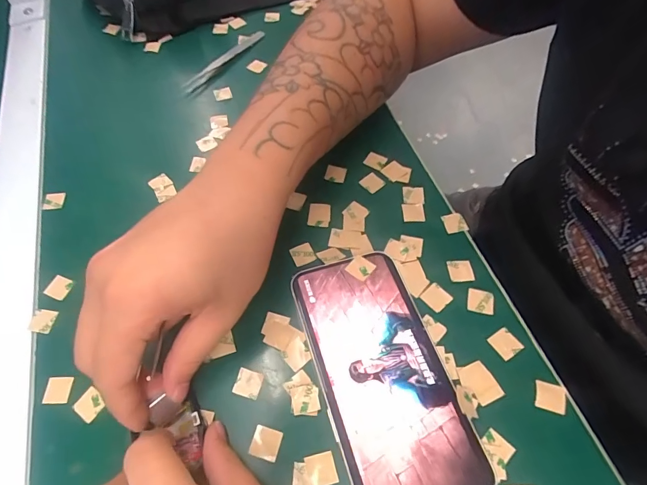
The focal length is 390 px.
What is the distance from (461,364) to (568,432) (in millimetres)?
61

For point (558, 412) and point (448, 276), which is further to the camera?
point (448, 276)

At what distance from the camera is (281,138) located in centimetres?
21.9

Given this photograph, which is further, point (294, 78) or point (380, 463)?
point (294, 78)

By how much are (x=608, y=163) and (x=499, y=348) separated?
118mm

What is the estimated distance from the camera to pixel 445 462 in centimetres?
20.6

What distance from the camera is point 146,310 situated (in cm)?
16.1

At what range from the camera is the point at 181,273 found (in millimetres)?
169

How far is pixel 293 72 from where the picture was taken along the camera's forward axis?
9.83 inches

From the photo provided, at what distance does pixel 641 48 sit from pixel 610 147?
46 millimetres

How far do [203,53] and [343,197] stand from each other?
0.806ft

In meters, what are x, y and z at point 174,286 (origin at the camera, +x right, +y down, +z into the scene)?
(-0.066, 0.019, 0.167)

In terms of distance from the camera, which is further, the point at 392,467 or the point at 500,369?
the point at 500,369

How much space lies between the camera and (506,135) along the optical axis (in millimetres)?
1350

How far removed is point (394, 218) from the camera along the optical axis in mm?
293

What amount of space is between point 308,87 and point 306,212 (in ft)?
0.291

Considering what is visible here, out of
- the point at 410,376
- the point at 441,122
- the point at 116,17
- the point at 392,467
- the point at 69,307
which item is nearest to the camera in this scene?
the point at 392,467

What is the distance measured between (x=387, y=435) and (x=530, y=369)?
0.096 metres

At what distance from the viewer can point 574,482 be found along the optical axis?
214 millimetres

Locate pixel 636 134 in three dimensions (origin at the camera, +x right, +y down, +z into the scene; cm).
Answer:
(15.2, -5.3, 20.7)

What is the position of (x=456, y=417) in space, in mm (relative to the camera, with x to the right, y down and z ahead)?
(70, 94, 217)

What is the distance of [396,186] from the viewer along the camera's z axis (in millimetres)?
308

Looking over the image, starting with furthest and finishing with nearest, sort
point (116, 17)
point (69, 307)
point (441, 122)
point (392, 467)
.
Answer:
point (441, 122) > point (116, 17) > point (69, 307) > point (392, 467)
